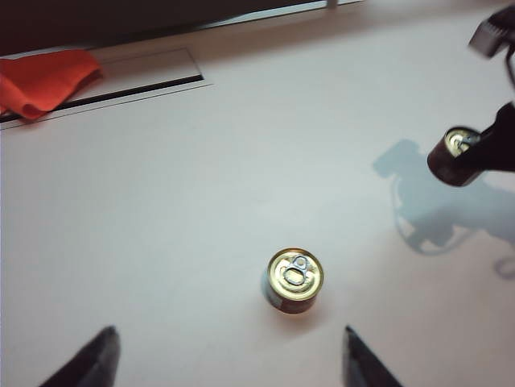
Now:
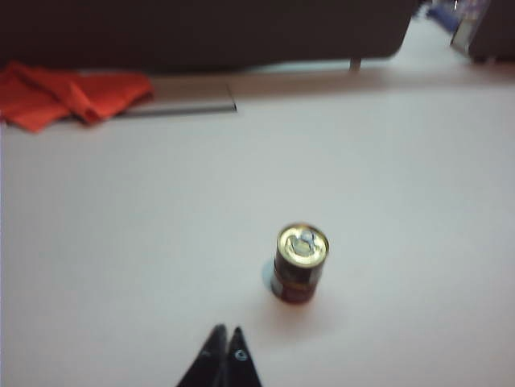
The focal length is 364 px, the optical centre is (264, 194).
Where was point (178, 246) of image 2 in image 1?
[156, 262]
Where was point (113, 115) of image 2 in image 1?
[58, 106]
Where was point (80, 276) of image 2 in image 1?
[48, 317]
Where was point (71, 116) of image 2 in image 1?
[8, 113]
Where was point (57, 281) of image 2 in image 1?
[24, 328]
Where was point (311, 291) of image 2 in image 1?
[312, 299]
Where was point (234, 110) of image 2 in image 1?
[200, 79]
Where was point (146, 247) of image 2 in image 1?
[120, 270]
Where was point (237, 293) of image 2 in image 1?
[231, 310]
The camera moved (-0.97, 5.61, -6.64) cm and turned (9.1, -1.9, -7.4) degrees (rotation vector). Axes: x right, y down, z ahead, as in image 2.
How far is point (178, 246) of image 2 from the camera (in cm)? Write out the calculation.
In image 1: (156, 262)
Lens distortion: small
Corrected for the turn = (156, 262) rotated by (-9.1, 1.9, 7.4) degrees = (153, 309)
Shift in y = 309 - 246 = 63 px
Pixels from centre = 309 - 194 = 115 px
Depth = (focal length * move down - pixels from centre * move ahead) / shift = (364 * 5.61 - 115 * (-6.64)) / 63 = (2042.04 - (-763.6)) / 63 = 2805.64 / 63 = 44.5 cm
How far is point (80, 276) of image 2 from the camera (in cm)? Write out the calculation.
In image 1: (48, 317)
Lens distortion: small
Corrected for the turn = (48, 317) rotated by (-9.1, 1.9, 7.4) degrees = (33, 352)
Shift in y = 352 - 276 = 76 px
Pixels from centre = 352 - 194 = 158 px
Depth = (focal length * move down - pixels from centre * move ahead) / shift = (364 * 5.61 - 158 * (-6.64)) / 76 = (2042.04 - (-1049.12)) / 76 = 3091.16 / 76 = 40.7 cm
